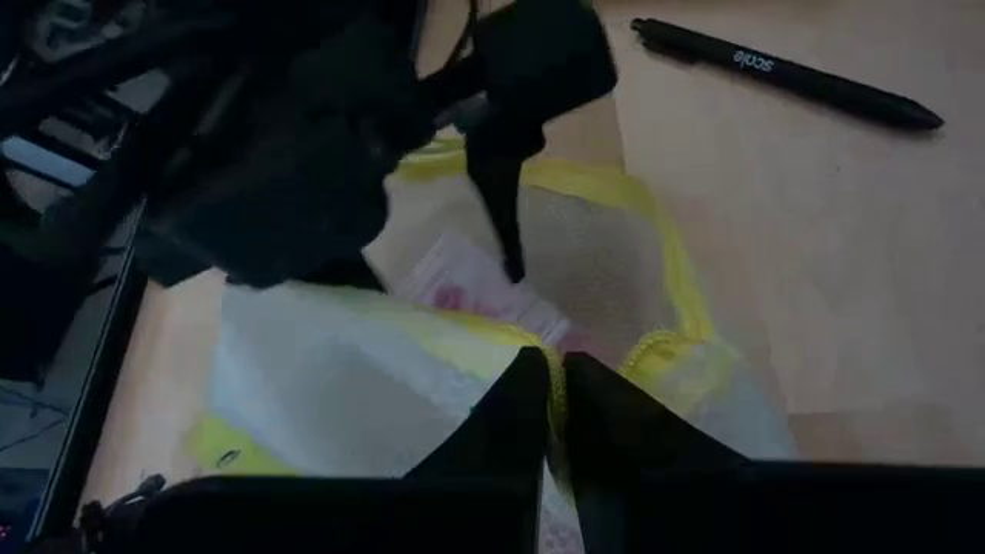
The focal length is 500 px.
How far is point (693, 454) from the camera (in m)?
0.059
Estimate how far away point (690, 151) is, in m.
0.229
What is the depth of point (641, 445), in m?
0.062
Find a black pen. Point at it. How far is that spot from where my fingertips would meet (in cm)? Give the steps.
Where the fingertips would meet: pixel (542, 368), depth ≈ 11.0 cm
Black pen: pixel (685, 45), depth ≈ 24.4 cm
Forward = object depth - fingertip depth = 24.4 - 11.0 = 13.4 cm
Right of the fingertips ≈ 8.3 cm
Down from the fingertips ≈ -13.5 cm
Distance = sqrt(forward^2 + right^2 + down^2) = sqrt(13.4^2 + 8.3^2 + (-13.5)^2) = 20.8 cm
